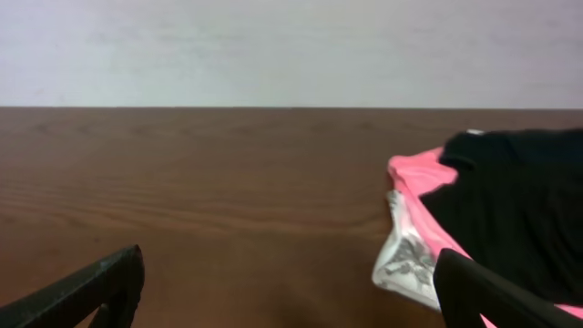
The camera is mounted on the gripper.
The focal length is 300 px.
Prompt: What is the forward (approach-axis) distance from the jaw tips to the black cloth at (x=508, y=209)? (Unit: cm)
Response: It's 17.5 cm.

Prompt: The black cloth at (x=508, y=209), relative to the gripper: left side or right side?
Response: I'm going with right.

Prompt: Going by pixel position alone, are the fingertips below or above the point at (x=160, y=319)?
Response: In the picture, the fingertips are above the point at (x=160, y=319).

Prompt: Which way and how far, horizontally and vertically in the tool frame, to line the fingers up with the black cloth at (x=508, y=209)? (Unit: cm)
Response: Move the gripper 21.7 cm to the right and 9.1 cm down.

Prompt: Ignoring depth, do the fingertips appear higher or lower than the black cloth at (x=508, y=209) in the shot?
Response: In the shot, the fingertips appear lower than the black cloth at (x=508, y=209).

